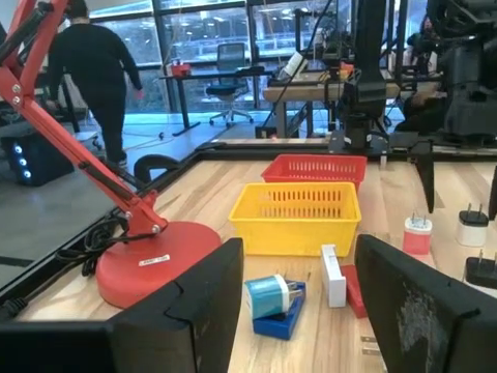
(1) Should the jaws be shifted right to match up with the yellow tray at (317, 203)?
Solution: Yes.
(2) Relative to the gripper, where exactly is the blue block at (275, 325): left/right, above/below, ahead/behind? Measure in inches.
Solution: left by 0.3 / down by 6.2 / forward by 5.4
(3) gripper pushed 20 inches where it points... still short of the yellow tray?
Solution: No.
